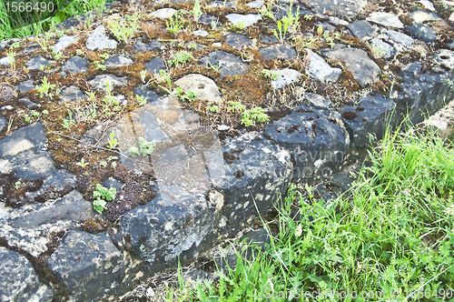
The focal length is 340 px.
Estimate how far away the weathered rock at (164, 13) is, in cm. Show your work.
Edges: (148, 15), (177, 12)
Actual span ≈ 33.3 cm
Span in the image = √((177 − 148)² + (15 − 12)²) = 29 px
Distance = focal length × actual span ÷ span in the image = 340 × 33.3 ÷ 29 = 390.4 cm
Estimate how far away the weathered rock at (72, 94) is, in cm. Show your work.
Edges: (60, 97), (85, 95)
Actual span ≈ 20.7 cm
Span in the image = √((85 − 60)² + (97 − 95)²) = 25 px
Distance = focal length × actual span ÷ span in the image = 340 × 20.7 ÷ 25 = 281.5 cm
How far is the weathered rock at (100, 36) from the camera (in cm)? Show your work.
Edges: (85, 43), (117, 43)
Actual span ≈ 31.6 cm
Span in the image = 117 − 85 = 32 px
Distance = focal length × actual span ÷ span in the image = 340 × 31.6 ÷ 32 = 335.8 cm
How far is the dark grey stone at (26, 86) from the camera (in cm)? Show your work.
Edges: (16, 88), (33, 82)
Actual span ≈ 14.9 cm
Span in the image = √((33 − 16)² + (88 − 82)²) = 18 px
Distance = focal length × actual span ÷ span in the image = 340 × 14.9 ÷ 18 = 281.4 cm
